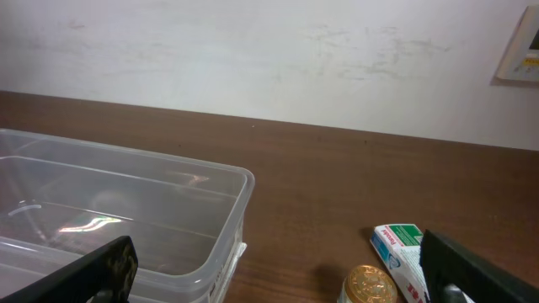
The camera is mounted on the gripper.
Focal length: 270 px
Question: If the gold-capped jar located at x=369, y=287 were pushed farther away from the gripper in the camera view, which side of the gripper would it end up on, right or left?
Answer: Right

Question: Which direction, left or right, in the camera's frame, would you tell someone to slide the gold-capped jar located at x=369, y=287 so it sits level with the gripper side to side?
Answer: Left

